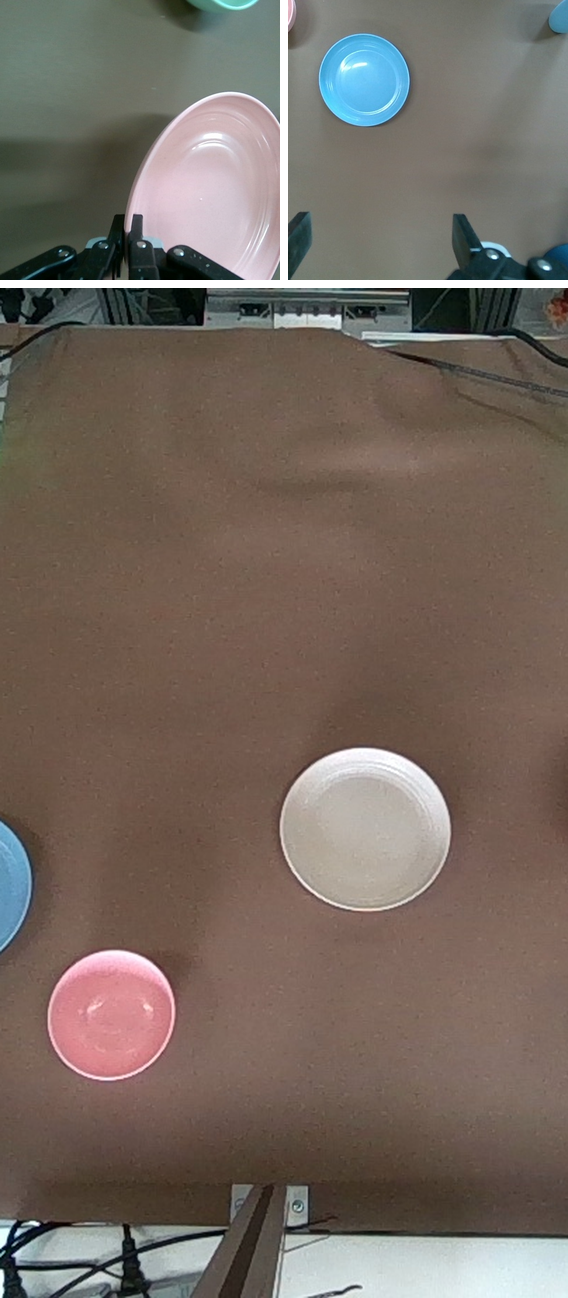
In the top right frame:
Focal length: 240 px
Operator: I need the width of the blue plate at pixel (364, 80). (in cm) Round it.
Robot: 20cm
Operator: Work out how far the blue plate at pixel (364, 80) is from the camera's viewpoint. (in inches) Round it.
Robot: 21in
